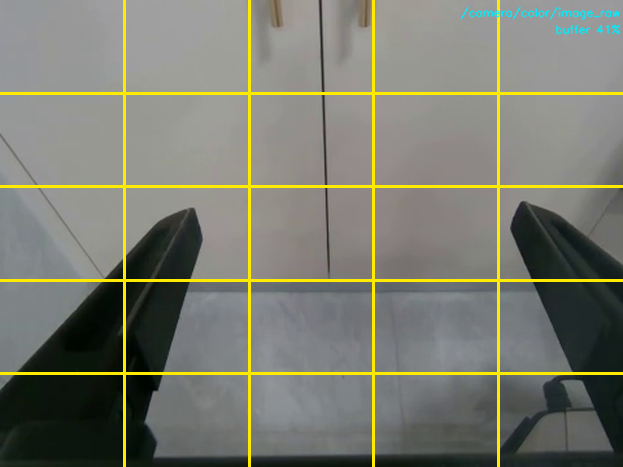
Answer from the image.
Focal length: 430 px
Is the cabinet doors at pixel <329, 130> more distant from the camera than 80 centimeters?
No.
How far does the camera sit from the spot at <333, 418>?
66.5 centimeters.
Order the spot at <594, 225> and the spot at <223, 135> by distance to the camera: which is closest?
The spot at <223, 135>.
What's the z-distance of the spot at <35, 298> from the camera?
59.7 centimeters.
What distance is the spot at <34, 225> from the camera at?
59.4 centimeters.
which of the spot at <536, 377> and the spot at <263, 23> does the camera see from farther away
The spot at <536, 377>.
